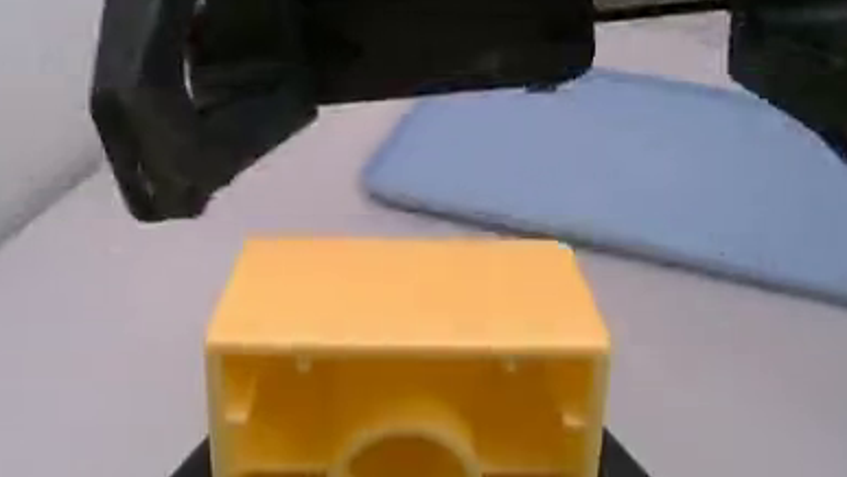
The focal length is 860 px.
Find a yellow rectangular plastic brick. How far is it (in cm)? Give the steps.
Position in the image: (410, 390)
Edge pixels: (213, 455), (598, 455)
Apparent size = 598 - 213 = 385 px
Actual size ≈ 3.1 cm
Depth = focal length · actual size / apparent size = 860 · 3.1 / 385 = 6.9 cm
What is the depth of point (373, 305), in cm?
7.2
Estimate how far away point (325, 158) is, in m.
0.668
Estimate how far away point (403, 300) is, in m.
0.073
